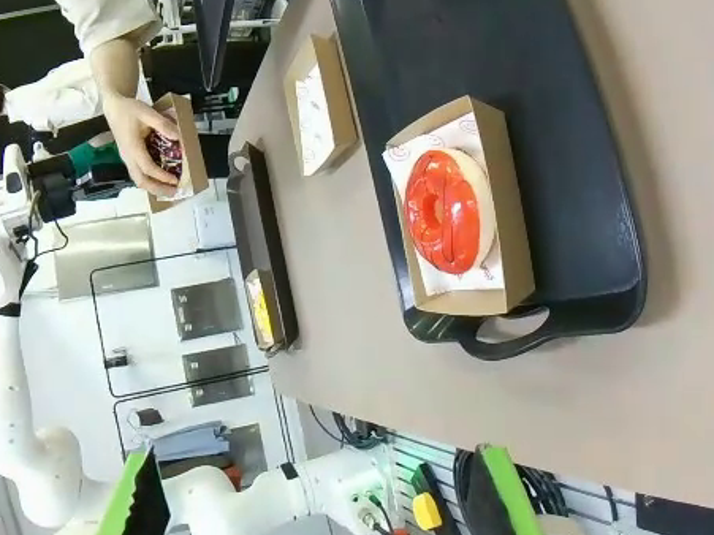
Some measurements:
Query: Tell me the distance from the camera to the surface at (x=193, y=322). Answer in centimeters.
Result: 428.1 cm
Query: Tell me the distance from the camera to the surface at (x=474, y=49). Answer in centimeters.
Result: 39.2 cm
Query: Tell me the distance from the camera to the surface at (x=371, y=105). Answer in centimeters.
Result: 53.2 cm
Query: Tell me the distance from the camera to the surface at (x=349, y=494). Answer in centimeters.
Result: 104.9 cm
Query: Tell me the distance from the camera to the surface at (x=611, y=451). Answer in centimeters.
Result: 33.0 cm
